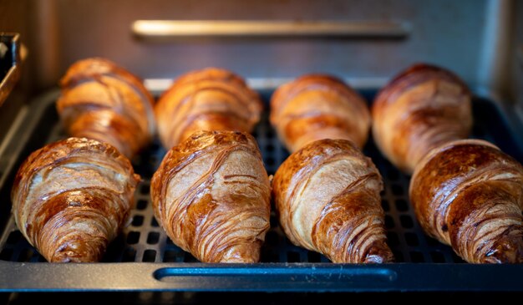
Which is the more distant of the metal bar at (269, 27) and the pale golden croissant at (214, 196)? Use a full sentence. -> Of the metal bar at (269, 27) and the pale golden croissant at (214, 196), the one farther from the camera is the metal bar.
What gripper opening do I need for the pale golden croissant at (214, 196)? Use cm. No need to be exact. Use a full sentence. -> The real-world width of the pale golden croissant at (214, 196) is close to 7 cm.
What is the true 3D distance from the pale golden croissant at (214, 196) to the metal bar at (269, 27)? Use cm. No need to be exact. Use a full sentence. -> In the real scene, the pale golden croissant at (214, 196) and the metal bar at (269, 27) are separated by 27 cm, point to point.
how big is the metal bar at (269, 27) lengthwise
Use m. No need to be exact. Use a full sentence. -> In real life, the metal bar at (269, 27) is about 0.24 m long.
